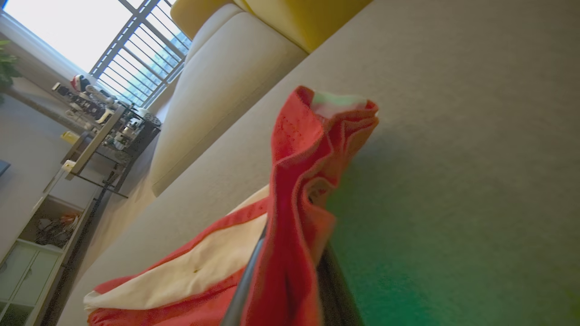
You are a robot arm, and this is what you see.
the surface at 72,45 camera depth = 248 cm
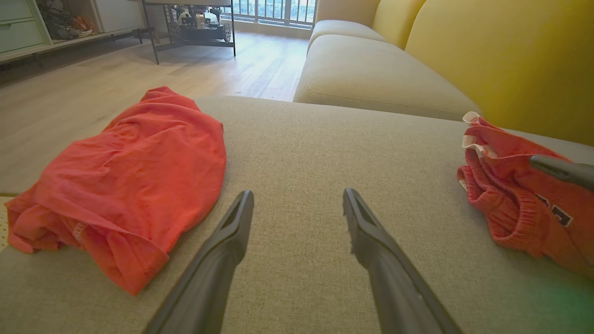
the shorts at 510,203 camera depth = 20 cm
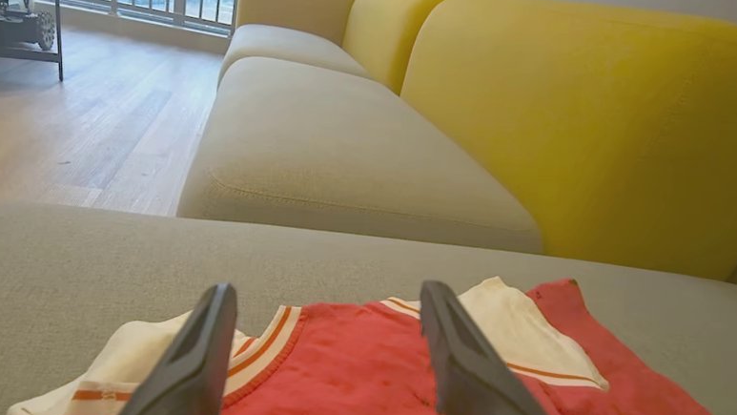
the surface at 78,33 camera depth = 249 cm
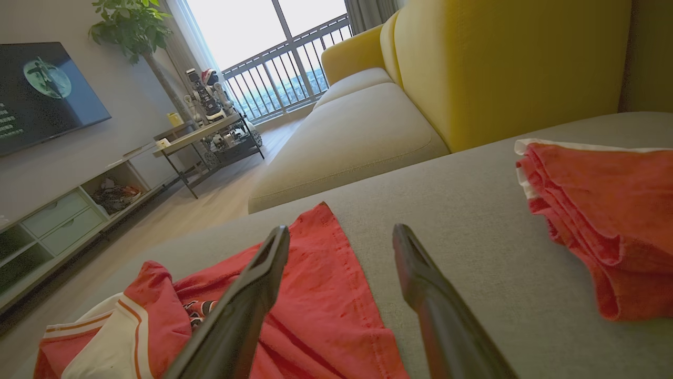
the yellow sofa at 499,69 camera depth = 42 cm
